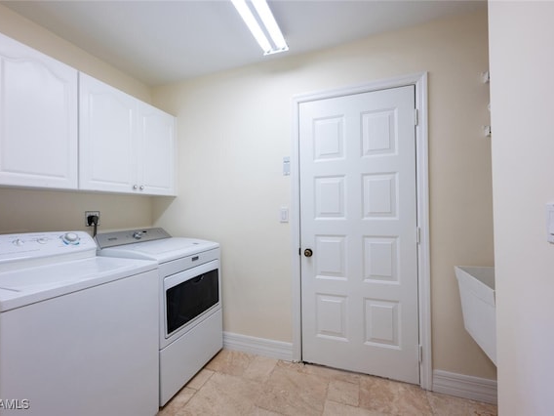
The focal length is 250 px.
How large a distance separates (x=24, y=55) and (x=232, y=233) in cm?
169

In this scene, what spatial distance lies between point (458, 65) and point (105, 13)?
2309 mm

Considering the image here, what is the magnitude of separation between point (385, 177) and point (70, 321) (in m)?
1.97

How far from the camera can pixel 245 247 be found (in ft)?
7.24

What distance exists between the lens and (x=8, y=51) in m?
1.27

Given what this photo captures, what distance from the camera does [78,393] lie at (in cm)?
109

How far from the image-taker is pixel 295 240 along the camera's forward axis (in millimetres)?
2029

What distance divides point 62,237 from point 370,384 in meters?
2.29

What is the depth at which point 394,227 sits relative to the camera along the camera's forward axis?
1802 millimetres

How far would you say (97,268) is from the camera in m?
1.36

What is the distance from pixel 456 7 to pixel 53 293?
2683 mm

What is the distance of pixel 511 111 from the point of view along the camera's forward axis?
0.89 meters

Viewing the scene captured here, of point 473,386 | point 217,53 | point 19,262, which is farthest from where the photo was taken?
point 217,53

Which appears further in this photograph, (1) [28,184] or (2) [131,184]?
(2) [131,184]

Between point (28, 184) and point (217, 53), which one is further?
point (217, 53)

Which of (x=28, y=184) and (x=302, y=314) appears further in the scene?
(x=302, y=314)

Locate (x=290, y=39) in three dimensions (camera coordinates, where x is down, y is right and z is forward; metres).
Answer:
(-1.25, 0.10, 1.86)

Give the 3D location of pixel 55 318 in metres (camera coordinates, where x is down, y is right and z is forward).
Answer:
(0.46, -0.91, 1.02)

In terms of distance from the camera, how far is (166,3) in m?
1.52

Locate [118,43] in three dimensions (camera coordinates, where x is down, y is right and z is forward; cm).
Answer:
(-124, -120, 187)

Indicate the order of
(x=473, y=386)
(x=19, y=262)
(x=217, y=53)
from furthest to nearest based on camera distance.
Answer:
(x=217, y=53) → (x=473, y=386) → (x=19, y=262)

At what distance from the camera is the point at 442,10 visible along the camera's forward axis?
1.62 meters

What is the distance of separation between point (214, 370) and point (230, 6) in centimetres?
256
